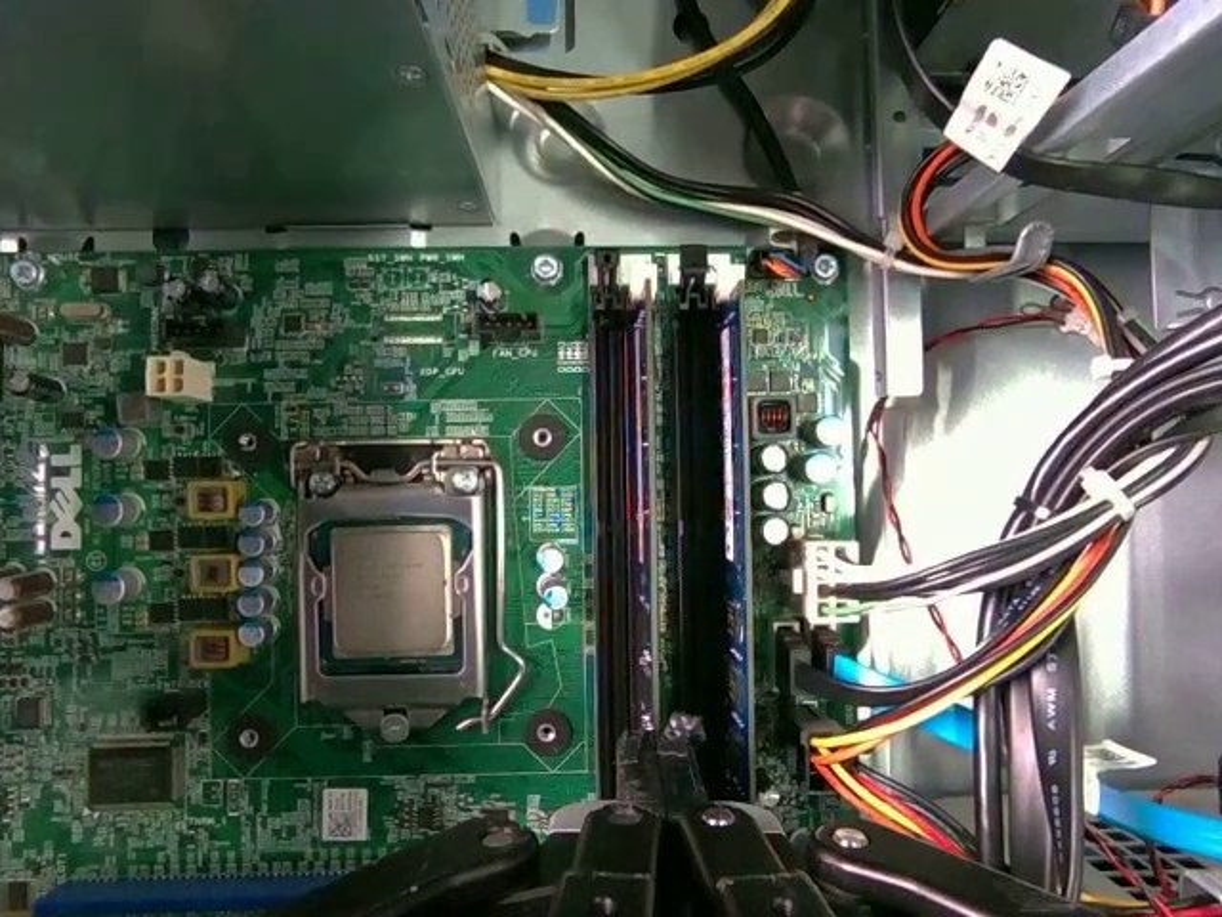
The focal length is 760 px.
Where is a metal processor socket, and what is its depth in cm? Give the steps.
Position in the image: (392, 595)
Edge pixels: (400, 441), (415, 729)
Size in pixels = √((415 − 400)² + (729 − 441)²) = 288 px
Actual size ≈ 7.3 cm
Depth = focal length × actual size / size in pixels = 760 × 7.3 / 288 = 19.3 cm
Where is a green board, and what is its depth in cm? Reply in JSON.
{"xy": [556, 365], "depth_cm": 19.6}
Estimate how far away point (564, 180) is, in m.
0.21
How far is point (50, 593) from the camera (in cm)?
19.1
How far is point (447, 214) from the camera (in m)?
0.20
